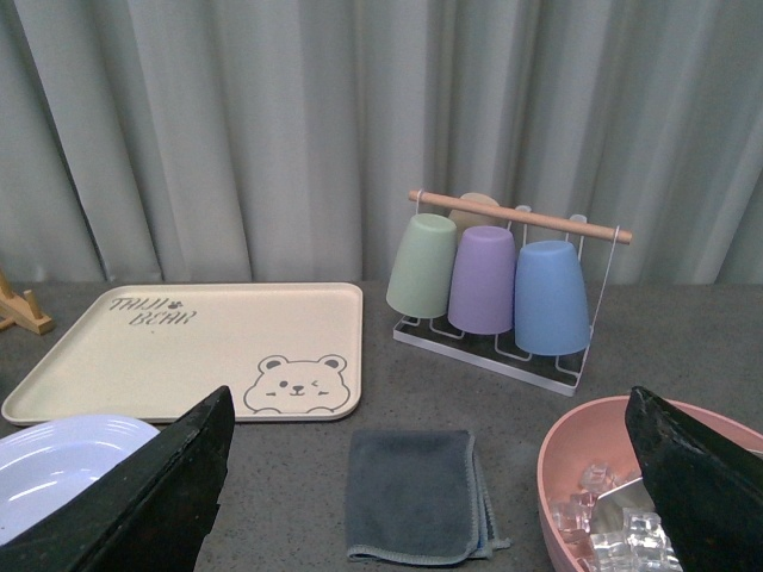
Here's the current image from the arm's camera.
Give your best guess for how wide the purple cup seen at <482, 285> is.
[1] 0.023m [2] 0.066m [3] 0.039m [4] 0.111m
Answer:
2
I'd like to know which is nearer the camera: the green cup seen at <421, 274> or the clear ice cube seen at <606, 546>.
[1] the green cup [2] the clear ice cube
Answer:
2
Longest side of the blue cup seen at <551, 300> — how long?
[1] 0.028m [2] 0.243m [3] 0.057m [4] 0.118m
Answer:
4
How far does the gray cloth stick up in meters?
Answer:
0.017m
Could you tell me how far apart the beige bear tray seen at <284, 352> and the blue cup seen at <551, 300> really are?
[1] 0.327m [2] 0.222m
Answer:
1
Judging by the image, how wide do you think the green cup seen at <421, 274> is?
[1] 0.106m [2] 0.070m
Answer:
2
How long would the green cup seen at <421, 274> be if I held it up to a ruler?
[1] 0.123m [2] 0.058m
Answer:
1
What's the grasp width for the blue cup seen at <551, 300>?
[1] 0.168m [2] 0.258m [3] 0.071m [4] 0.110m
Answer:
3
